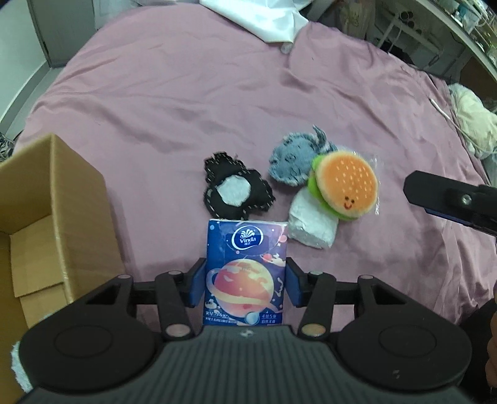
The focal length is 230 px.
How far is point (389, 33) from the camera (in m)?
0.581
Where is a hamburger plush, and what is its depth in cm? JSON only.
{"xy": [345, 183], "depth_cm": 16.0}
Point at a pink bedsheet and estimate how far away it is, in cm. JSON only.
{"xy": [217, 93], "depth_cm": 25.2}
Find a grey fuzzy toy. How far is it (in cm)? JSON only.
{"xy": [289, 162], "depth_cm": 20.5}
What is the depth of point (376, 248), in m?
0.203
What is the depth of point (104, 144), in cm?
20.7
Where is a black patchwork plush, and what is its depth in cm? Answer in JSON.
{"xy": [234, 193], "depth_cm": 19.2}
